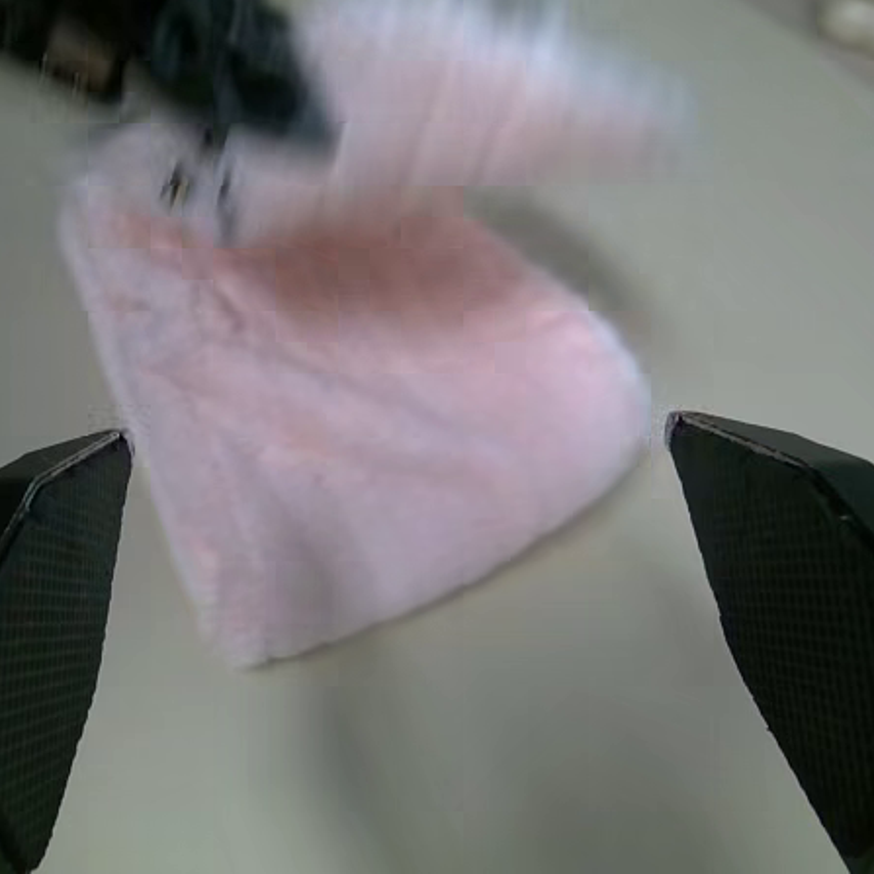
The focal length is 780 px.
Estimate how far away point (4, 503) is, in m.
0.071
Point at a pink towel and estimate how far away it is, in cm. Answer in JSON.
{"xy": [370, 403], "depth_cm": 22.2}
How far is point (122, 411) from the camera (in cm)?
21.1
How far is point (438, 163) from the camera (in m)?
0.199
